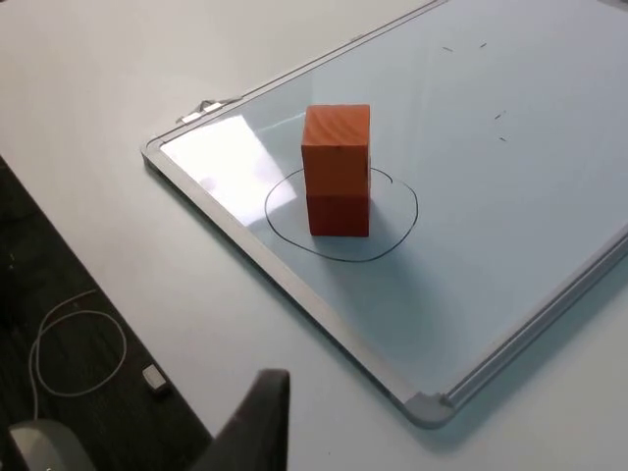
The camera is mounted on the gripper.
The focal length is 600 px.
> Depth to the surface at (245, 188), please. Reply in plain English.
In this image, the depth of the surface at (245, 188) is roughly 55.4 centimeters.
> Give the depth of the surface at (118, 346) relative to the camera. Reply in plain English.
The camera sees the surface at (118, 346) at a depth of 148.3 centimeters.
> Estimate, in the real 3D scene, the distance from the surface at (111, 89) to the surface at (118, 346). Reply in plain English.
The surface at (111, 89) and the surface at (118, 346) sit about 94.0 centimeters from each other.
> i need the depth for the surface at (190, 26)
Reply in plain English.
The surface at (190, 26) sits 76.7 centimeters from the camera.
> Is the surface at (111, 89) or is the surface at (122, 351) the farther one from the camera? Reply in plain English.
Comparing how far the surface at (111, 89) and the surface at (122, 351) are from the camera, the farther is the surface at (122, 351).
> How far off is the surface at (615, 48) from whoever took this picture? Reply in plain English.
The picture puts the surface at (615, 48) at a depth of 68.4 centimeters.
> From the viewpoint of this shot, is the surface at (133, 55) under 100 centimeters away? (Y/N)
Y
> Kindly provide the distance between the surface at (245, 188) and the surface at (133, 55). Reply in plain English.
The distance of the surface at (245, 188) from the surface at (133, 55) is about 29.1 centimeters.
